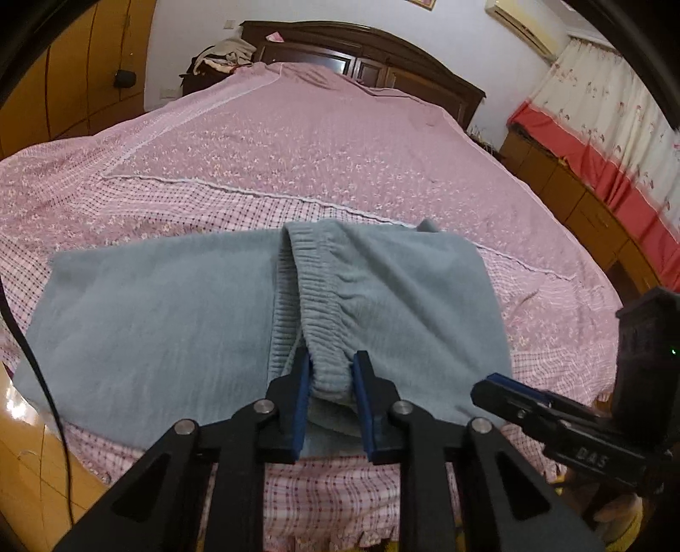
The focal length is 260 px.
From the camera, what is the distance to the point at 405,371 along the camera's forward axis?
15.0 cm

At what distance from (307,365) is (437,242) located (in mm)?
179

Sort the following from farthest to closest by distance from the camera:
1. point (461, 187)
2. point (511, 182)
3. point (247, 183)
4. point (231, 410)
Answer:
1. point (511, 182)
2. point (461, 187)
3. point (247, 183)
4. point (231, 410)

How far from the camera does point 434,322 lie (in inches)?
6.80

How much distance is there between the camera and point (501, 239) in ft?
1.168

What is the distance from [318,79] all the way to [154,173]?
1.501 meters

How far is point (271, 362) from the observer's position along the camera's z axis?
0.137 meters

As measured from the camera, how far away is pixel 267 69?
3.849 feet

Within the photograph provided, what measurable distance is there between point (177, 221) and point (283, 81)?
142.0 cm

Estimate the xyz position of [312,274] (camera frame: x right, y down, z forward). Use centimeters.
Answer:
(-1.0, -0.9, 15.5)

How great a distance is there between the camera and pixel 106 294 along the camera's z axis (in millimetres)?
132

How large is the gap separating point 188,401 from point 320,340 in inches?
3.02

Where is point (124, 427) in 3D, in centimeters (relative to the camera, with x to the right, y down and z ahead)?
(-10.4, 7.0, 8.8)

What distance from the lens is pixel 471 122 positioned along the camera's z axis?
1.723 metres

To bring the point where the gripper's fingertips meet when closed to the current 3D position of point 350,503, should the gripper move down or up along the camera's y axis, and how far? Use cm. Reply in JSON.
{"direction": "down", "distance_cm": 9.4}

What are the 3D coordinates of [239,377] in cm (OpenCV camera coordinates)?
(-4.8, 4.7, 12.8)

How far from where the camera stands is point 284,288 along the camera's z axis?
0.544 feet

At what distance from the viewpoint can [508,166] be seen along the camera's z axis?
1.768m

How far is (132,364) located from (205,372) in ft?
0.147

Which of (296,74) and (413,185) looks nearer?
(413,185)

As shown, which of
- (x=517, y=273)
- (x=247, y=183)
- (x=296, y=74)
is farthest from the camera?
(x=296, y=74)

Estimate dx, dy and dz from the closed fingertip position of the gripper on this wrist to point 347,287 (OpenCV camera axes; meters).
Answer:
(0.011, -0.036, 0.027)

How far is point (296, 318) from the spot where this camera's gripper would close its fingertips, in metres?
0.035

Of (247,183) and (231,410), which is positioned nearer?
(231,410)

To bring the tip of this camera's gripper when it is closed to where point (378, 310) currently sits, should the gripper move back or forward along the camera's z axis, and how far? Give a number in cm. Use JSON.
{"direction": "forward", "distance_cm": 2.7}

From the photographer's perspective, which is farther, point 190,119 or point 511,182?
point 511,182

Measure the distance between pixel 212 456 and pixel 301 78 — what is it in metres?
1.740
